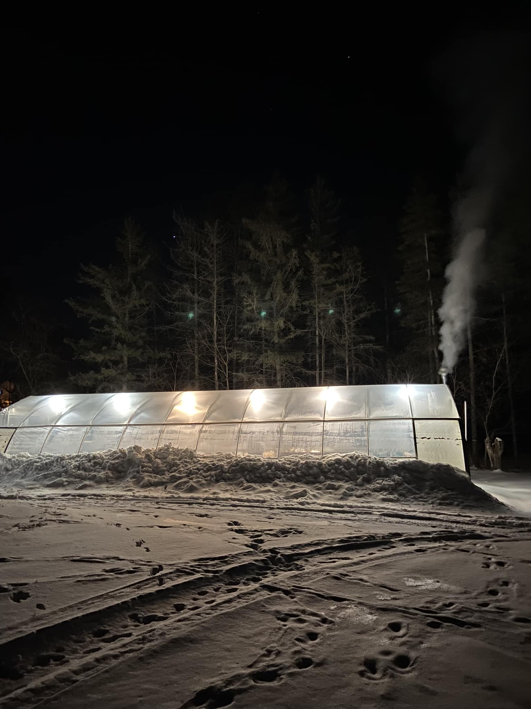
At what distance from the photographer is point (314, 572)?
422cm

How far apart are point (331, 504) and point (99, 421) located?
25.0 feet

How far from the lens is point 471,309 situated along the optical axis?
2102cm

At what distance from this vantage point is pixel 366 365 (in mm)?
23438

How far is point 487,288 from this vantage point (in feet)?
70.4

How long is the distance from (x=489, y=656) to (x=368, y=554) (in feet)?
7.58

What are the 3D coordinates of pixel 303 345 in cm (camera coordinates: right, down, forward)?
(218, -53, 2603)

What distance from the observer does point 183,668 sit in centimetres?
250

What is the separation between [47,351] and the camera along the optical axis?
2883 centimetres

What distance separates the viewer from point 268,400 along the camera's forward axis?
40.9ft

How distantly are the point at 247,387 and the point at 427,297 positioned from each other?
9.68 metres

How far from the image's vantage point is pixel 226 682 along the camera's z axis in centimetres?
238

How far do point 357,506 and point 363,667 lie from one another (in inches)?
216

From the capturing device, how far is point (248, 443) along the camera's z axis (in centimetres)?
1131

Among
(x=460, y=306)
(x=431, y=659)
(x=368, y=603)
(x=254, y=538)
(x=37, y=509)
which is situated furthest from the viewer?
(x=460, y=306)

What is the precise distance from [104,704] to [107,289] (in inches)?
891

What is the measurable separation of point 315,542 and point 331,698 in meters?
3.13

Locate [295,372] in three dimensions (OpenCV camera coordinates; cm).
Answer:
(154, 93, 2336)

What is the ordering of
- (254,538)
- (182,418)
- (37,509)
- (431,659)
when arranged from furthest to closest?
(182,418) → (37,509) → (254,538) → (431,659)

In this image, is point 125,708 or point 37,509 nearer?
point 125,708

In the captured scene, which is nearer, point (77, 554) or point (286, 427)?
point (77, 554)

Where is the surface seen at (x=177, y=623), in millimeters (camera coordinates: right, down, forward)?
(-609, 1852, 3086)
